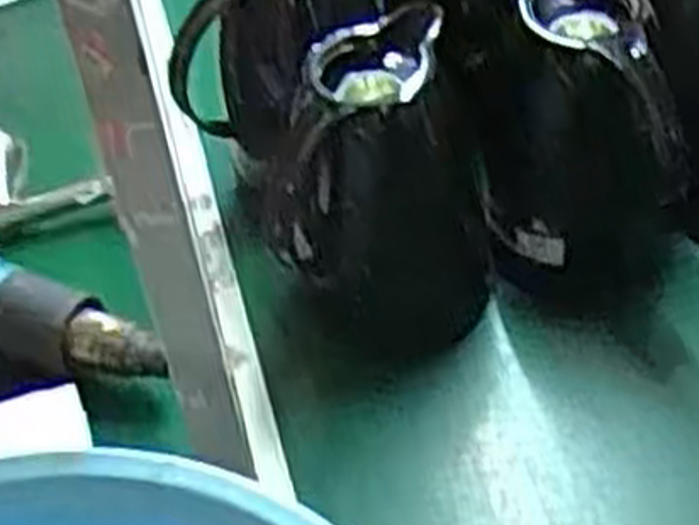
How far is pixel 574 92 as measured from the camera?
0.84m

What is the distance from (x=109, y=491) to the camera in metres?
0.60

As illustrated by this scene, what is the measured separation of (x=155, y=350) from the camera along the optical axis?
84.0cm

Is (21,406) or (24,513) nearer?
(24,513)

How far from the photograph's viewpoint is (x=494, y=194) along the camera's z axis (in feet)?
2.99

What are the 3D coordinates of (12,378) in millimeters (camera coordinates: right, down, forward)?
(-213, 73, 838)

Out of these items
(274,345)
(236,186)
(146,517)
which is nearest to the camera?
(146,517)

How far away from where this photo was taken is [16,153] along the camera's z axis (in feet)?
3.28

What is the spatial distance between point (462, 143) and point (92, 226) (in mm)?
283

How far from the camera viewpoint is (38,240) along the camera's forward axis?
0.99 m

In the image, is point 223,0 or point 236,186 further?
point 236,186

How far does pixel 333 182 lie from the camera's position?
0.94m

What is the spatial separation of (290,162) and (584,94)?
217mm

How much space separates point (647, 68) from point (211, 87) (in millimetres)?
290

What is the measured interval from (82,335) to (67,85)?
30.3cm

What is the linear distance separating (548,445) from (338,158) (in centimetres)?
24.9

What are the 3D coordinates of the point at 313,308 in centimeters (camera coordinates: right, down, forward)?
(-2.8, 3.6, 102.8)

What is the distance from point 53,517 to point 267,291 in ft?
1.41

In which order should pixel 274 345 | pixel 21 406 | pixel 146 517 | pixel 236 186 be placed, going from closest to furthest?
pixel 146 517
pixel 21 406
pixel 236 186
pixel 274 345

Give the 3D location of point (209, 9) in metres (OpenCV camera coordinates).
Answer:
(-0.092, -0.166, 0.864)

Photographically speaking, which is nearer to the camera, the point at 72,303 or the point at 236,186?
the point at 72,303

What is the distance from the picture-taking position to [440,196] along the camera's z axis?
0.93 meters

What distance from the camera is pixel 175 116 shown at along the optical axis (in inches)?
35.73
